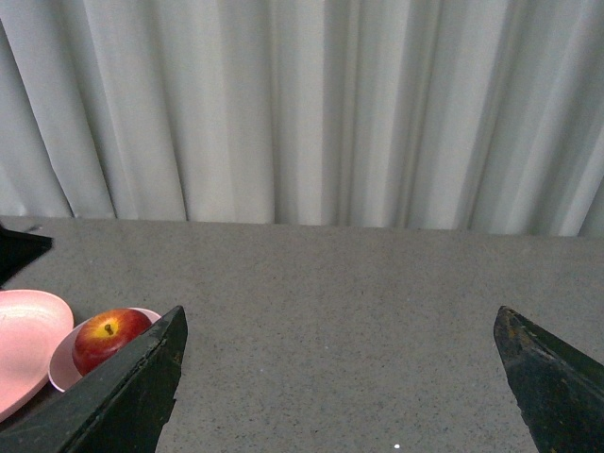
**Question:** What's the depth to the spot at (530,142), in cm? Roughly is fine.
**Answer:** 64

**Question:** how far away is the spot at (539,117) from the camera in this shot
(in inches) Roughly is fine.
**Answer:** 24

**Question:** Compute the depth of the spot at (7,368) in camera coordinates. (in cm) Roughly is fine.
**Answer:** 43

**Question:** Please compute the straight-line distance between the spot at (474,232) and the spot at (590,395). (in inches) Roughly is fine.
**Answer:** 28

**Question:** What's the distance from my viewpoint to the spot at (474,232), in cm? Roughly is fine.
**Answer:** 73

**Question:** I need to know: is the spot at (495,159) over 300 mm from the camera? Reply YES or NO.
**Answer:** YES.

